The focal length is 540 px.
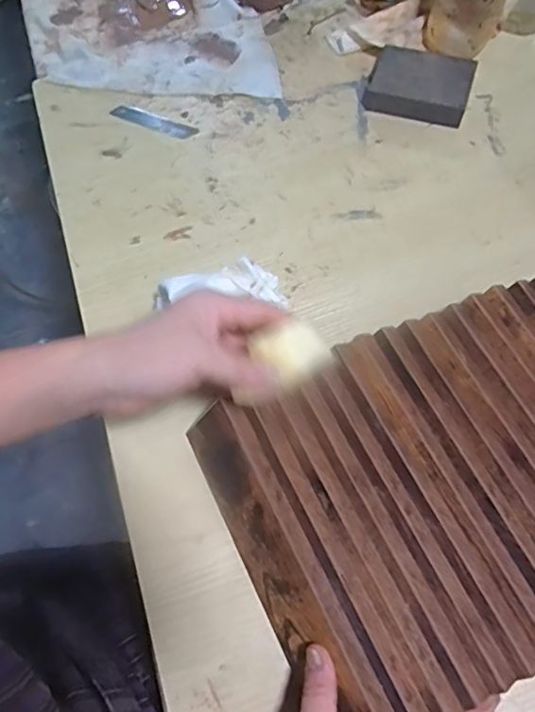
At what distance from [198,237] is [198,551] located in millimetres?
291

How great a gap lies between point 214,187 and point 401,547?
37.9 cm

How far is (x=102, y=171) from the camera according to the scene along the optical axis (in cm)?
55.6

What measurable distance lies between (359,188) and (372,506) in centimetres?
31.2

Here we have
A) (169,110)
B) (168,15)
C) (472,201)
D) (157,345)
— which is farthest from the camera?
(168,15)

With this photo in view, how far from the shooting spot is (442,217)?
1.689 ft

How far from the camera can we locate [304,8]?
0.638 metres

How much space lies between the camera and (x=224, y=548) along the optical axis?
0.419 m

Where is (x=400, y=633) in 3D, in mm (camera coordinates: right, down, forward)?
(85, 178, 344)

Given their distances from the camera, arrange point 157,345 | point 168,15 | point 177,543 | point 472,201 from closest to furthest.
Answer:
1. point 157,345
2. point 177,543
3. point 472,201
4. point 168,15

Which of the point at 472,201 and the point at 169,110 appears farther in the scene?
the point at 169,110

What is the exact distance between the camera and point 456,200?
52.0 centimetres

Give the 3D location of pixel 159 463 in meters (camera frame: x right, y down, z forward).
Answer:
(-0.090, 0.089, 0.446)

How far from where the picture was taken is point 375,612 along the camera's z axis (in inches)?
13.83

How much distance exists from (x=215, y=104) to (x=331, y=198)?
0.177 m

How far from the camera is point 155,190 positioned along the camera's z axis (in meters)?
0.543

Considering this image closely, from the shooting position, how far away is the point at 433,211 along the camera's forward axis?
1.696 ft

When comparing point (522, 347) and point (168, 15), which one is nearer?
point (522, 347)

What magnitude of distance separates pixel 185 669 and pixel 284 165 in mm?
458

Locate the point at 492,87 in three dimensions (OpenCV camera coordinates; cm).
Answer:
(24.2, -28.9, 57.7)

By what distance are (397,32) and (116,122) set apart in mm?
322

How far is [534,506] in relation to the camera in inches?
14.40

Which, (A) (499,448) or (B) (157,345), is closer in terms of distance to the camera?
(B) (157,345)
